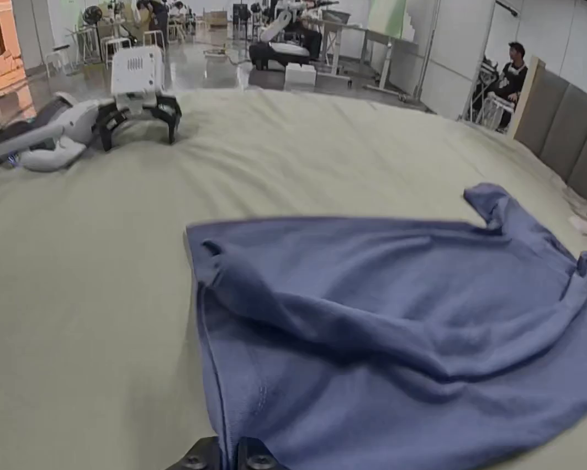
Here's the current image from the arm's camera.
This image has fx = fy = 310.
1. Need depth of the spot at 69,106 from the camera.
approx. 478 mm
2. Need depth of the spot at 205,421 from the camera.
approx. 185 mm
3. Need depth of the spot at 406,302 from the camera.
approx. 291 mm
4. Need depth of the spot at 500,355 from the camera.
approx. 250 mm
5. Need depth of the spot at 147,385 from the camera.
approx. 197 mm
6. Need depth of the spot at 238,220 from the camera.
approx. 360 mm
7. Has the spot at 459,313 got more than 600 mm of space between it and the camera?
nope
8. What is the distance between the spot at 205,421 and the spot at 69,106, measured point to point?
approx. 612 mm
